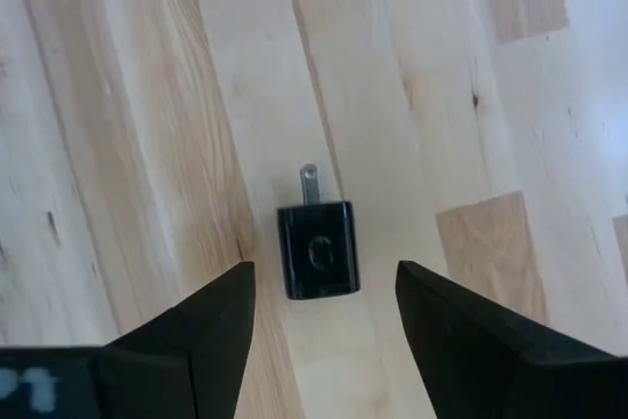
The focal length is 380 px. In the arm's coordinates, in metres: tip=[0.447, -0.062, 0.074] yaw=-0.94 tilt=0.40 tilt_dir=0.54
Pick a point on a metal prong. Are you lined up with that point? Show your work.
Metal prong: pixel (309, 176)
Spot straight below the gripper: (316, 265)
Gap right in the picture ≈ -0.001 m
Gap up in the picture ≈ 0.041 m
Picture right, in the arm's axes = (cos(yaw), sin(yaw)) = (cos(-0.94), sin(-0.94)) = (0.590, -0.808)
Picture up, in the arm's axes = (-sin(yaw), cos(yaw)) = (0.808, 0.590)
Move = gap right × picture right + gap up × picture up = -0.001 × (0.590, -0.808) + 0.041 × (0.808, 0.590) = (0.033, 0.025) m
Target = tip + move = (0.447, -0.062) + (0.033, 0.025) = (0.480, -0.037) m
Distance to move = √(0.033² + 0.025²) = 0.041 m
Lined up (within 0.02 m)? 0.041 ≥ 0.02, so no
